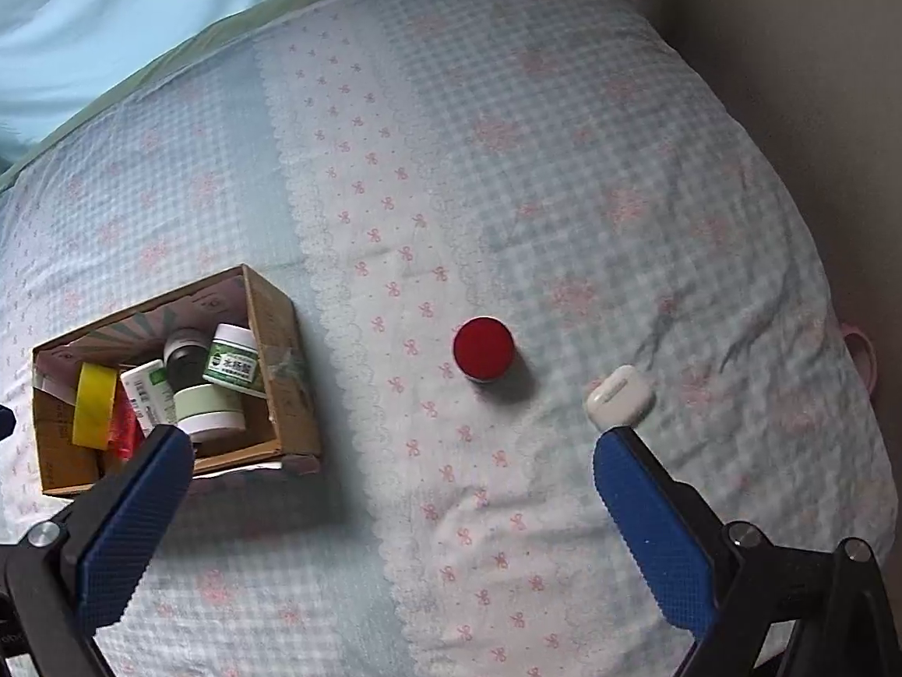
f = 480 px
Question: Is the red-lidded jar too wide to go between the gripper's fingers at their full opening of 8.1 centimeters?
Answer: nope

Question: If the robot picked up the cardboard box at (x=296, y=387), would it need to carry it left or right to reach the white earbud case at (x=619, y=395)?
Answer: right

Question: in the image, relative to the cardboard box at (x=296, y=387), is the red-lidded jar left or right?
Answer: right

